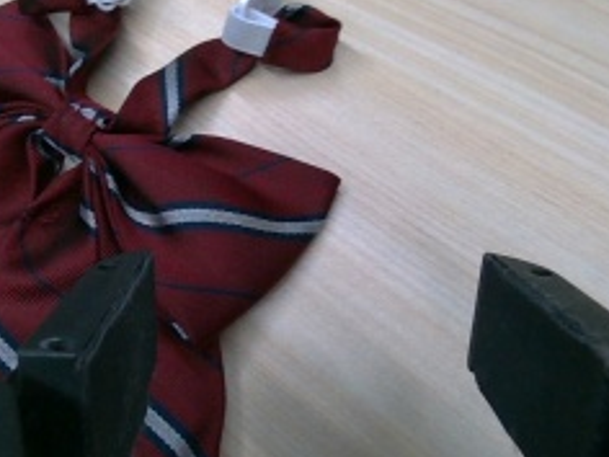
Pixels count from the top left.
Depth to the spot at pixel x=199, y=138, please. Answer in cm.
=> 14.7
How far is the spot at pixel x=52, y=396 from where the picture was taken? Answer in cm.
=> 6.1
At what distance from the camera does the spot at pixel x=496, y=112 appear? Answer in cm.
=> 16.0
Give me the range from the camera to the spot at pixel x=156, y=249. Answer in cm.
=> 13.0
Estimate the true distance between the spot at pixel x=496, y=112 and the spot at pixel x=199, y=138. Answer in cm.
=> 8.2
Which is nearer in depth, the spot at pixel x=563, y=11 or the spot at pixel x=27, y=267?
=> spot at pixel x=27, y=267
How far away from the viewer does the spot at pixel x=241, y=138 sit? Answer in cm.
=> 15.5
